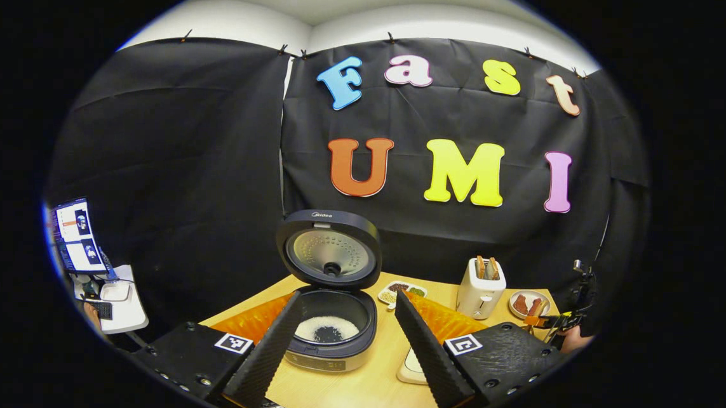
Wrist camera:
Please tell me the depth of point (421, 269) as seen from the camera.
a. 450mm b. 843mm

b. 843mm

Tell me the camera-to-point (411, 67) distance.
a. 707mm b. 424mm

a. 707mm

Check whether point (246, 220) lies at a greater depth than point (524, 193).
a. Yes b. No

a. Yes

